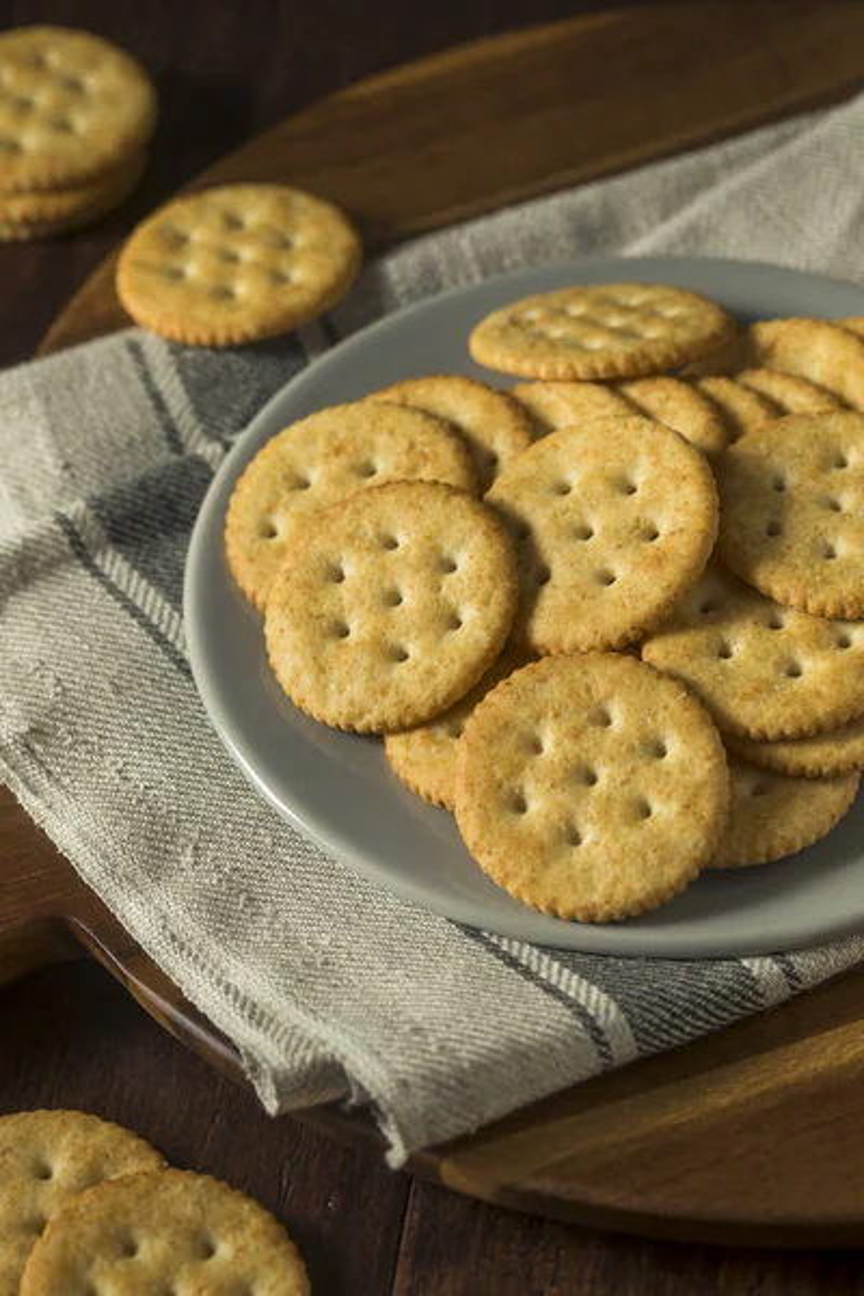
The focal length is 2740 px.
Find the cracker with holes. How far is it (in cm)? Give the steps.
Pixel: (165, 1243)
Opposite edges: (39, 1243), (292, 1243)
Size in the image = 292 - 39 = 253 px
Real size ≈ 4.4 cm
Depth = focal length · real size / size in the image = 2740 · 4.4 / 253 = 47.7 cm
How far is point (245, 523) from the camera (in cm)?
55.3
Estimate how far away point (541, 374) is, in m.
0.560
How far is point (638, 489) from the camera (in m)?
0.532
